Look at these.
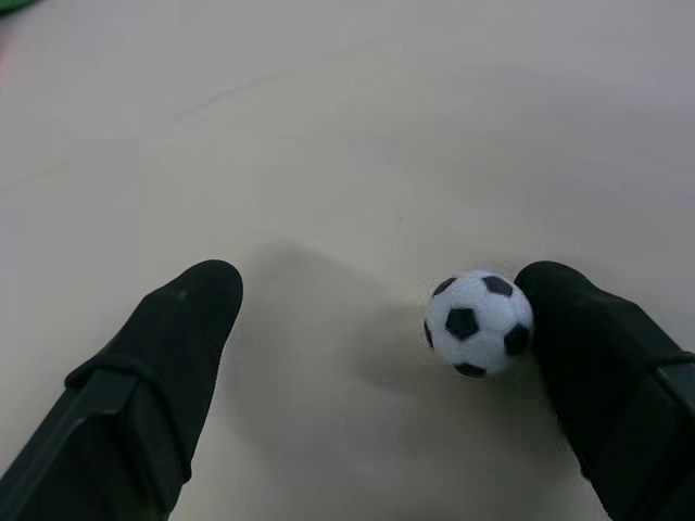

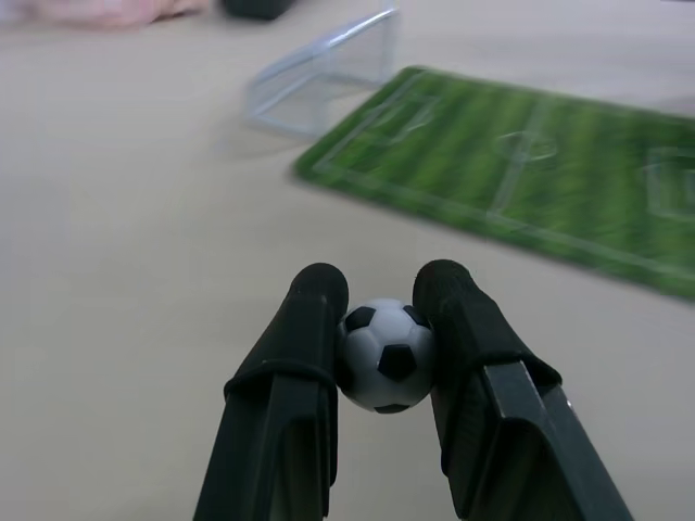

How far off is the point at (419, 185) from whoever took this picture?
It's about 24.0 centimeters away.
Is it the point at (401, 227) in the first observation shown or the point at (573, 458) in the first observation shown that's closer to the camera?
The point at (573, 458) in the first observation shown is the nearer one.
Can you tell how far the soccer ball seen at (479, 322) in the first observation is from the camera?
About 8.2 centimeters from the camera.
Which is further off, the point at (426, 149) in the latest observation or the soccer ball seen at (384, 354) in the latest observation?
Farther: the point at (426, 149) in the latest observation
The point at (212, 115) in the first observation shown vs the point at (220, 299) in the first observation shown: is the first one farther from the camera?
yes
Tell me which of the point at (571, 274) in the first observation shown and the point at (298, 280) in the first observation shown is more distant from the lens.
The point at (298, 280) in the first observation shown is further away.
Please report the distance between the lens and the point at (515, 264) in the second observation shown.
Maybe 19.2 centimeters.
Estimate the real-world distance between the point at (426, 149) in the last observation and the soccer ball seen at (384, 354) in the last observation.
~21.7 centimeters
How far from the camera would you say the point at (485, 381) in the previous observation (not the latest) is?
9.4 centimeters or so.
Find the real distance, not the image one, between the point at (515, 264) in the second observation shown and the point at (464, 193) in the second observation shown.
Estimated: 5.7 centimeters.
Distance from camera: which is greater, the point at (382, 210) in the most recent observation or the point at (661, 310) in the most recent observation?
The point at (382, 210) in the most recent observation is more distant.
